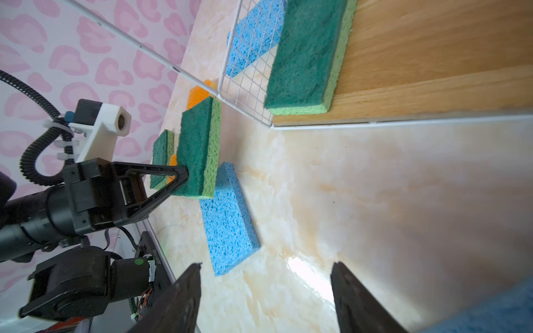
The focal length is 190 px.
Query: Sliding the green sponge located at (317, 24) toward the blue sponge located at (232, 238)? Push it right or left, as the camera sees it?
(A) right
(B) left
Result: (B) left
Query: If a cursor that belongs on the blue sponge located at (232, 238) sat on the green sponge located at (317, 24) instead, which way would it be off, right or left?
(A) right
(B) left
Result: (A) right
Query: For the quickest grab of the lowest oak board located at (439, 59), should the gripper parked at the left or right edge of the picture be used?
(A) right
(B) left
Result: (A) right
